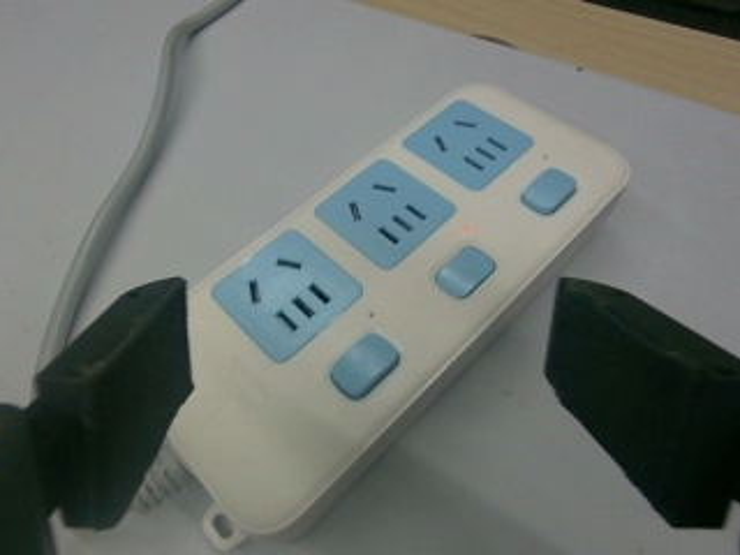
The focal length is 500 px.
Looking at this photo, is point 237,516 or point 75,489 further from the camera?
point 237,516

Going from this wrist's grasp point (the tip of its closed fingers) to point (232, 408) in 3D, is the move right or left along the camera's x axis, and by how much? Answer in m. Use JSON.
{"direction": "left", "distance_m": 0.034}

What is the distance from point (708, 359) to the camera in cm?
7.1

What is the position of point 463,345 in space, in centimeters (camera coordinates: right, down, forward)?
(2.5, 1.9, 14.0)

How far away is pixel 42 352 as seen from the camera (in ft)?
0.536

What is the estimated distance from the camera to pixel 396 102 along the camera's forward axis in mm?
236

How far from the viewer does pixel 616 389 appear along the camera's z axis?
82 millimetres

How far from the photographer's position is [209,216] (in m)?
0.200

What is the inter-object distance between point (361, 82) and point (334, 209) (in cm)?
10.8

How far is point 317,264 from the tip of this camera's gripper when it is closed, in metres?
0.043

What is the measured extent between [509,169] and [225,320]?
0.345 ft

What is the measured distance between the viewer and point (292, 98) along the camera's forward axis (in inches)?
9.38

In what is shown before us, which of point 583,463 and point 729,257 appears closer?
point 583,463

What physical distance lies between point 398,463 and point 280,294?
0.061 metres

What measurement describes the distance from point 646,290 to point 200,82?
21.8 cm

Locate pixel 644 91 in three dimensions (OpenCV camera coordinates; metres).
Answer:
(0.123, -0.084, 0.238)

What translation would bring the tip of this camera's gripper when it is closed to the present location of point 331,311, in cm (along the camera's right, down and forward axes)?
(-0.9, 0.3, 3.2)

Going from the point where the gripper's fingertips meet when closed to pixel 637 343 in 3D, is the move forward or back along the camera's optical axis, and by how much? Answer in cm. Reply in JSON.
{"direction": "back", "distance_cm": 3.5}

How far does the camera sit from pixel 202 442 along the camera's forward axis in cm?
12.5

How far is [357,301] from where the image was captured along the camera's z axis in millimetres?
146

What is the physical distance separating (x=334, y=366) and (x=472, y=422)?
0.168 ft

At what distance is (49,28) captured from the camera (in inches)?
10.86

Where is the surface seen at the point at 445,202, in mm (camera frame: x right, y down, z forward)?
(24, -24, 165)

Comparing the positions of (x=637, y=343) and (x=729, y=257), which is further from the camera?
(x=729, y=257)

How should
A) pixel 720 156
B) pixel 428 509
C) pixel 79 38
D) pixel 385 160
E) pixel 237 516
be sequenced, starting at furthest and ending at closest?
pixel 79 38 → pixel 720 156 → pixel 385 160 → pixel 428 509 → pixel 237 516

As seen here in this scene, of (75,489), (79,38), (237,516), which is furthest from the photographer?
(79,38)

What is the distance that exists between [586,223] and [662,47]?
15.9 cm
